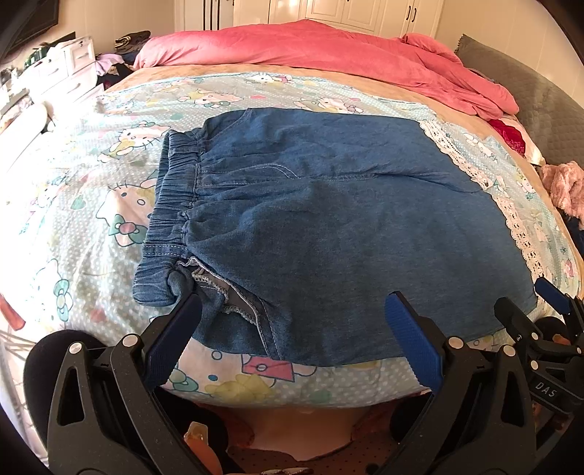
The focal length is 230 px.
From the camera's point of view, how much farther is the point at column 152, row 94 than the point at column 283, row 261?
roughly 220 millimetres
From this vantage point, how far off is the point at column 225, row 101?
roughly 346 millimetres
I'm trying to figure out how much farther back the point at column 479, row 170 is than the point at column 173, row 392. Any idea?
roughly 205 millimetres
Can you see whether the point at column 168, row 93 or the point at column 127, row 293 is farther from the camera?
the point at column 168, row 93
